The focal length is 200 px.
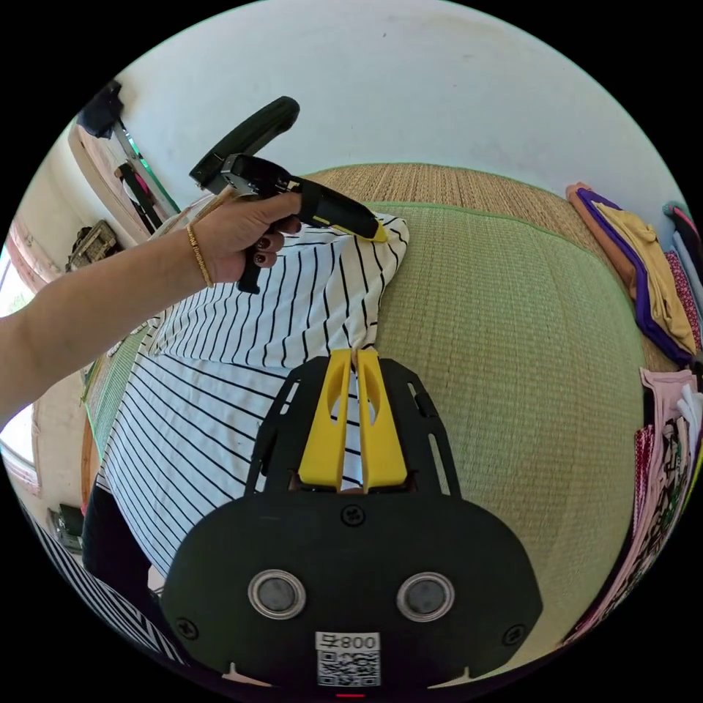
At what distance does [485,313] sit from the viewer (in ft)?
0.600

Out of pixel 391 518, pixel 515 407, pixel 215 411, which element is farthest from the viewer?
pixel 215 411

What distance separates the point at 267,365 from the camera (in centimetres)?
20.3

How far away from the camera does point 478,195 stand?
27.5 cm

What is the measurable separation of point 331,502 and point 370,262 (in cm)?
22.3

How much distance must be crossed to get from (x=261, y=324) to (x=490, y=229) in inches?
13.82

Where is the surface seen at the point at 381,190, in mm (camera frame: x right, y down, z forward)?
(54, -334, 327)

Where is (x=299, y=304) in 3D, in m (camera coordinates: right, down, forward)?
(-0.065, -0.063, 0.234)

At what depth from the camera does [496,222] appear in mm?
234

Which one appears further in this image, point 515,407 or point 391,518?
point 515,407

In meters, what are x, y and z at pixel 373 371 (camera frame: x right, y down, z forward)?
(0.009, 0.006, 0.100)

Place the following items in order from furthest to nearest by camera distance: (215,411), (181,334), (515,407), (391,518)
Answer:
1. (181,334)
2. (215,411)
3. (515,407)
4. (391,518)

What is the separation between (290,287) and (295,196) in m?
0.124

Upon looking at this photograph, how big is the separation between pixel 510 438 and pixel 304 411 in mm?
165

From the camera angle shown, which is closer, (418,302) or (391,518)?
(391,518)

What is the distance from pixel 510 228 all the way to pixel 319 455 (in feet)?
1.241

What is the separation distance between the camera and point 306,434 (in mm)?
71

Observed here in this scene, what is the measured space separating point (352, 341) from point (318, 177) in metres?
0.535

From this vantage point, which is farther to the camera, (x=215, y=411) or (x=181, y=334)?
(x=181, y=334)

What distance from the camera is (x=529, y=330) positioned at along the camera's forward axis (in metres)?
0.164

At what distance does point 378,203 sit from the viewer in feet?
0.998

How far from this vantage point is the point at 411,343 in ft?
0.612

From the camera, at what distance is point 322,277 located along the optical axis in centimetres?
23.7
